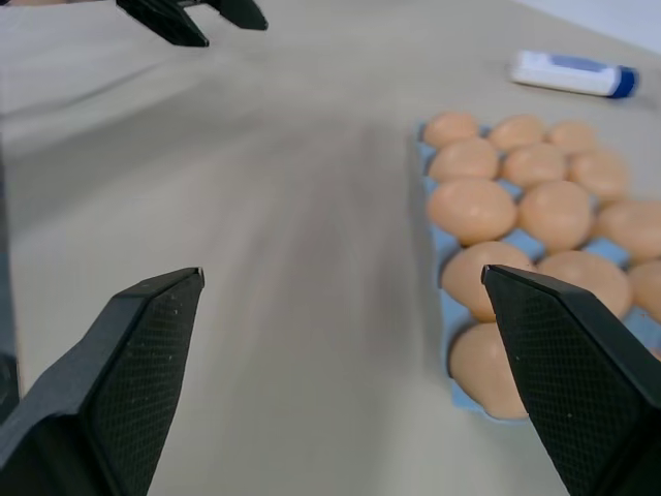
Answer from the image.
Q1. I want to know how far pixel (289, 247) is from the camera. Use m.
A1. 0.262 meters from the camera.

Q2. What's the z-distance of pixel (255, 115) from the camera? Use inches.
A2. About 14.8 inches from the camera.

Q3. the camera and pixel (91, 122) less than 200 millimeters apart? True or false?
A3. False

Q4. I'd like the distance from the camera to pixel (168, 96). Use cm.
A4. Its depth is about 38.8 centimeters.

